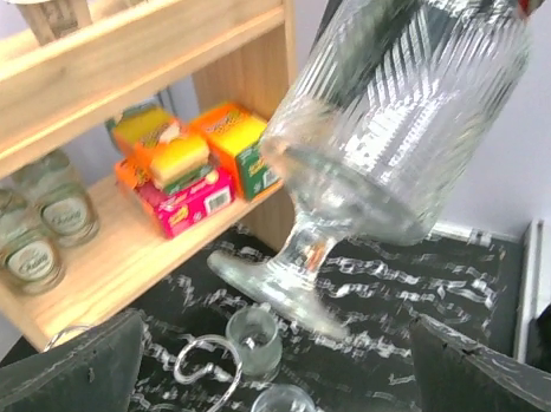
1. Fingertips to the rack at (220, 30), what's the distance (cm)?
37.7
